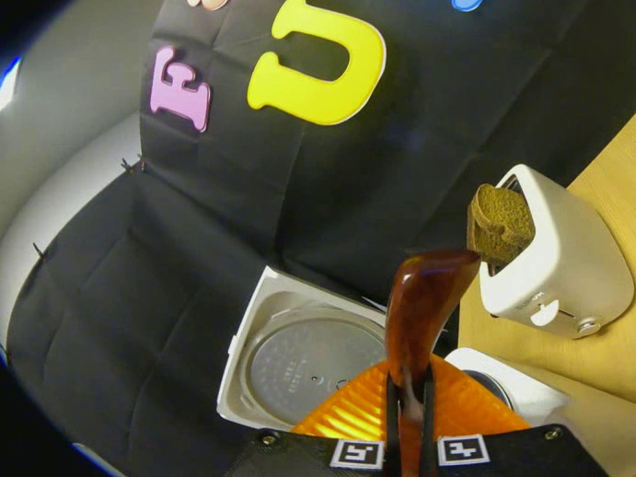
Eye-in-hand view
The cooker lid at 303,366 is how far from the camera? 318 millimeters
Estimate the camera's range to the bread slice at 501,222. 279 millimeters
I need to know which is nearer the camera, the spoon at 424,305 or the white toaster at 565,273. the spoon
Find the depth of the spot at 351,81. 546 millimeters
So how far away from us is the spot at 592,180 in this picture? 350 millimeters
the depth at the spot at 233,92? 695 millimeters
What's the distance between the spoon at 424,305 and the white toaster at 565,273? 223 millimeters
